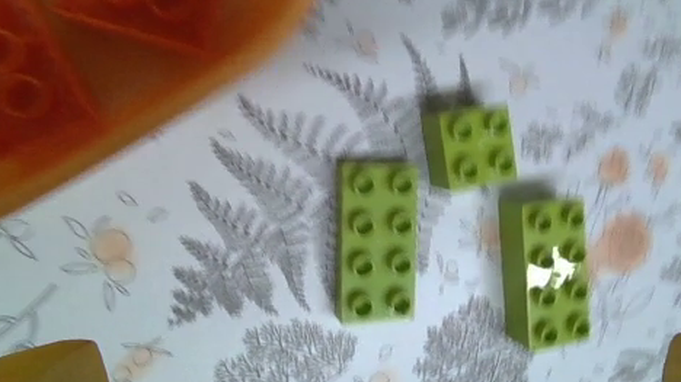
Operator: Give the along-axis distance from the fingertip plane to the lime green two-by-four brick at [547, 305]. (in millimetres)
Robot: 117
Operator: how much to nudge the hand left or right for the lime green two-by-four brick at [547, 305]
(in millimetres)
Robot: 70 to the right
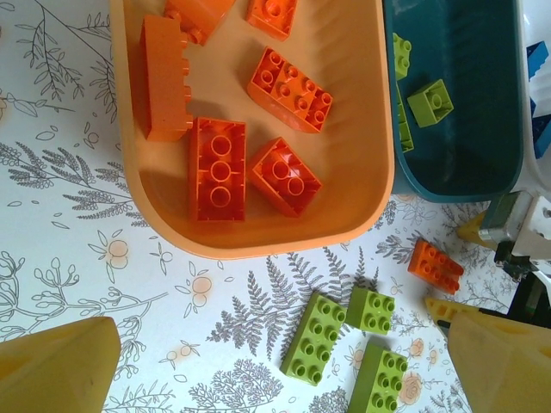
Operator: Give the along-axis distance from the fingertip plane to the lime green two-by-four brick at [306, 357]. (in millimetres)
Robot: 107
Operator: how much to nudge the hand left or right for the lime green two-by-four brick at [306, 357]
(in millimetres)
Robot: 19 to the right
